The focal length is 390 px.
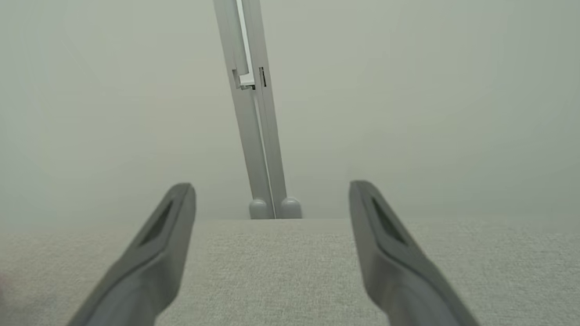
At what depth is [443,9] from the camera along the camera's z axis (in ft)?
1.967

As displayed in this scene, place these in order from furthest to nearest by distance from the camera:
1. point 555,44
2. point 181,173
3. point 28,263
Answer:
1. point 181,173
2. point 555,44
3. point 28,263

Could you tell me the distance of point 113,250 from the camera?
1.405 ft

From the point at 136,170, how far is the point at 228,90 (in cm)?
28.9

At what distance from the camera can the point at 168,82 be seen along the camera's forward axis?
724 mm

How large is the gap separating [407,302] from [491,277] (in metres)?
0.293

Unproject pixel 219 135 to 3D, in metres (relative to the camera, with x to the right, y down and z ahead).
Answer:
(-0.137, -0.054, 0.748)

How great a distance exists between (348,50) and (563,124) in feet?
1.159

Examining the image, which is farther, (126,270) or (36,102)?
(36,102)

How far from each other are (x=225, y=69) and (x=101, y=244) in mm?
381

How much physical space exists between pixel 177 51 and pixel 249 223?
0.394 m

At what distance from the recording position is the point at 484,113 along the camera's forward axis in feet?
2.124

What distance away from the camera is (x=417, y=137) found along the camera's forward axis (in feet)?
2.233

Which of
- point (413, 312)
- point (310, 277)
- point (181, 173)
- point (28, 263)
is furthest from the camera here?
point (181, 173)

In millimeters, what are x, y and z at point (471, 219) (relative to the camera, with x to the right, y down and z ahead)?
(189, 59, 418)

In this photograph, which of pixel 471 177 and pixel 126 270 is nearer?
pixel 126 270

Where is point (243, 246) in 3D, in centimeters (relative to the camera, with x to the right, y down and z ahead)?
(-5.0, 8.9, 40.8)

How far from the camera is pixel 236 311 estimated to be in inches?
12.28

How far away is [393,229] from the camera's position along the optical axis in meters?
0.093

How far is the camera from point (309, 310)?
1.004 feet

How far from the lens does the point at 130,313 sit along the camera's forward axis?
70 millimetres

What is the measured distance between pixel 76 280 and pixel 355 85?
1.661ft
